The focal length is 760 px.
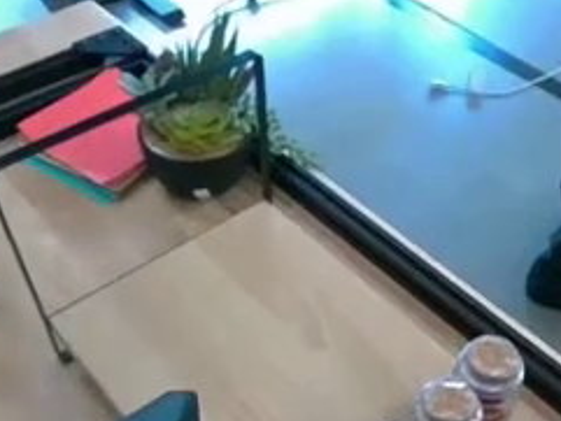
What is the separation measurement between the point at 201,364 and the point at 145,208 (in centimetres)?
22.2

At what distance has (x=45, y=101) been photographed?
79.5 cm

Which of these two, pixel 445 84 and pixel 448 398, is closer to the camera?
pixel 448 398

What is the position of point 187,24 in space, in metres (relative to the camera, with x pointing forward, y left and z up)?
(2.553, 0.299, 0.599)

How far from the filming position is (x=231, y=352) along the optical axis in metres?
0.513

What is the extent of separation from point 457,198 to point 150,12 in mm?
1304

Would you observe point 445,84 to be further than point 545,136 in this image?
Yes

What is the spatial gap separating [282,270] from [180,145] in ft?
0.509

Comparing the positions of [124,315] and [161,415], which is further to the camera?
[124,315]

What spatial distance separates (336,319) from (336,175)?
144.6 centimetres

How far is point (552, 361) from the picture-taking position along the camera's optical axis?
53.7cm

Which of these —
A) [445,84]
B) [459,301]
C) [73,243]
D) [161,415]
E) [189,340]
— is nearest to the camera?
[161,415]

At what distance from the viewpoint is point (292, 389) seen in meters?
0.488

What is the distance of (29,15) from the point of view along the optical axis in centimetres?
255.9

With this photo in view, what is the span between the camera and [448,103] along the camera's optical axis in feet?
7.185

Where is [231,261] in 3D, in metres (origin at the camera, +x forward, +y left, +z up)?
(0.577, 0.037, -0.040)

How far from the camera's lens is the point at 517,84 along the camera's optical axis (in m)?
2.252

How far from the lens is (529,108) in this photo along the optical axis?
7.087 feet

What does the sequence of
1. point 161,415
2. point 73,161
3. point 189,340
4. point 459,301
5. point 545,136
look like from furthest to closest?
point 545,136 → point 73,161 → point 459,301 → point 189,340 → point 161,415

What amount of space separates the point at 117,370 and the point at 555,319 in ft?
4.209

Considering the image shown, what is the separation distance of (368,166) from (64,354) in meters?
1.489

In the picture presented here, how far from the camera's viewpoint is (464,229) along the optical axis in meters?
1.797

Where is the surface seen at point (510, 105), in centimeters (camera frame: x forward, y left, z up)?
(217.2, -66.2, 29.6)
